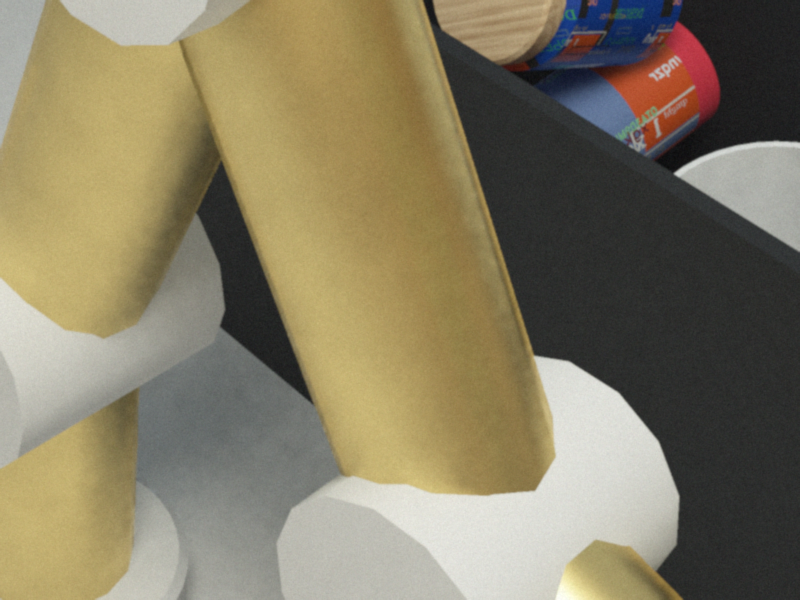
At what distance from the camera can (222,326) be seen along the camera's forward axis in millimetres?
787

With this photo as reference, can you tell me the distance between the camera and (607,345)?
0.59 metres

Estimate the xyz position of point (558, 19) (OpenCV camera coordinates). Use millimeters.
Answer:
(67, -119, 664)

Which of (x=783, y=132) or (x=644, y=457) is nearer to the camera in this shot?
(x=644, y=457)

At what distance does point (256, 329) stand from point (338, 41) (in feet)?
1.32

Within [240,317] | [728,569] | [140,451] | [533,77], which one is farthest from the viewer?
[533,77]

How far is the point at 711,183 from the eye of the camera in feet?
2.08

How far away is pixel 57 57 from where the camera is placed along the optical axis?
42.0cm

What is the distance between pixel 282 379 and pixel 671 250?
0.27 meters

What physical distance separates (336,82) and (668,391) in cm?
24.8

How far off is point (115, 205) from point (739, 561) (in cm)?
27.9

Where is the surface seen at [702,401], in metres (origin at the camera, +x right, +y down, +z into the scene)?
(0.110, 0.037, 0.567)

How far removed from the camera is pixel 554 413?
448 millimetres

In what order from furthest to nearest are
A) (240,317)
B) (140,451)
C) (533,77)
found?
(533,77) → (240,317) → (140,451)

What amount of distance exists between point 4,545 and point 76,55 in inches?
9.23

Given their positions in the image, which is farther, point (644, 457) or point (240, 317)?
point (240, 317)

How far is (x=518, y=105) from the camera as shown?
577 millimetres

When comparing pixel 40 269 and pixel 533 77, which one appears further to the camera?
pixel 533 77

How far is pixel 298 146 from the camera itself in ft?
1.25

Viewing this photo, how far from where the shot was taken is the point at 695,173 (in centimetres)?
62.8

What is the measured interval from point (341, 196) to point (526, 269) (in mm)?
232

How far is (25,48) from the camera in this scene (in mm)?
964

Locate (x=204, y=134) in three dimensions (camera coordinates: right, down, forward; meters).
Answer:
(-0.054, -0.046, 0.434)
